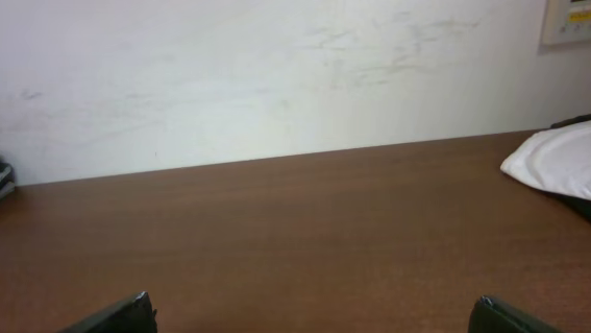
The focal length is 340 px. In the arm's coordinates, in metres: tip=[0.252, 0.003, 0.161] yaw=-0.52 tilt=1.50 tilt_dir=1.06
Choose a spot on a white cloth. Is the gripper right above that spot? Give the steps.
White cloth: at (582, 161)
Spot straight below the gripper: below the picture
Error right in the picture ~ 0.307 m
Error up in the picture ~ 0.301 m
Picture right, in the arm's axes = (cos(yaw), sin(yaw)) = (cos(-0.52), sin(-0.52)) = (0.868, -0.497)
Picture up, in the arm's axes = (-sin(yaw), cos(yaw)) = (0.497, 0.868)
Move = error right * picture right + error up * picture up = 0.307 * (0.868, -0.497) + 0.301 * (0.497, 0.868) = (0.416, 0.109) m
Target = tip + move = (0.252, 0.003) + (0.416, 0.109) = (0.668, 0.112) m
Distance to move = sqrt(0.416**2 + 0.109**2) = 0.430 m
Lined up (within 0.02 m)? 0.430 >= 0.02, so no
